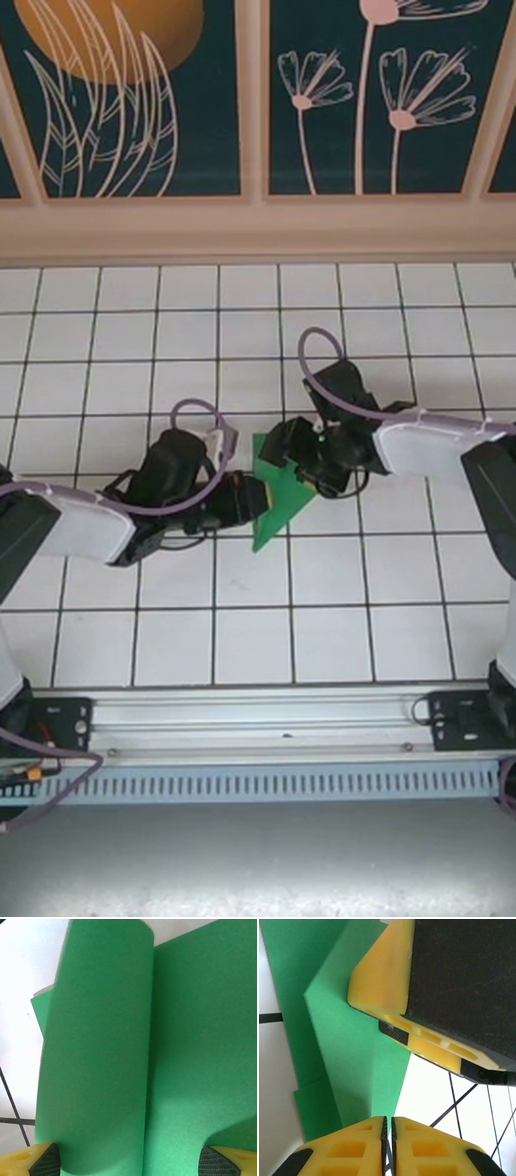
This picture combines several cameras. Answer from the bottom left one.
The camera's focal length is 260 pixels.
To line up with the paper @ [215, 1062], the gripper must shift right.
